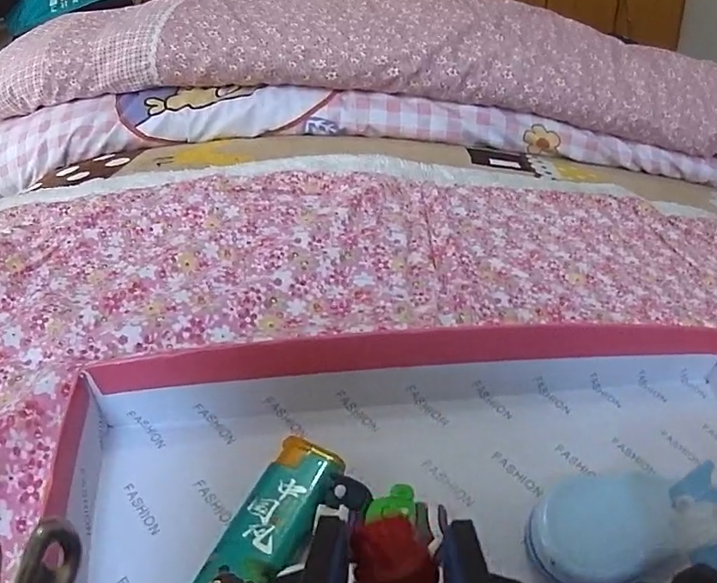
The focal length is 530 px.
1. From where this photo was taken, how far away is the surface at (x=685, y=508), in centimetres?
15.0 cm
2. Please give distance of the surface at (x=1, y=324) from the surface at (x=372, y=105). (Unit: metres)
0.480 m
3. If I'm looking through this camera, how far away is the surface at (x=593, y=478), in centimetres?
16.0 cm
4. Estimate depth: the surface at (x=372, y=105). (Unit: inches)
24.2 in
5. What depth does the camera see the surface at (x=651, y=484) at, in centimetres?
15.8 cm
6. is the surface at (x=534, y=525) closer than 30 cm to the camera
Yes
